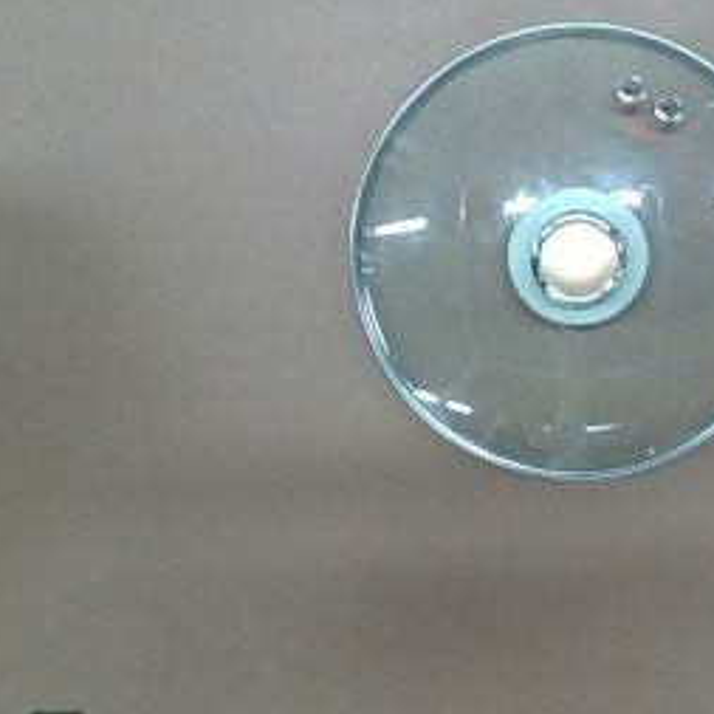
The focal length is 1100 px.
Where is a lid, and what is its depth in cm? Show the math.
Location: (577, 238)
Opposite edges: (578, 26), (578, 478)
Size in pixels = 478 - 26 = 452 px
Actual size ≈ 23.9 cm
Depth = focal length · actual size / size in pixels = 1100 · 23.9 / 452 = 58.2 cm
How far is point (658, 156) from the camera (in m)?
0.57
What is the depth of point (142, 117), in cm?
58.3
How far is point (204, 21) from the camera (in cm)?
57.6
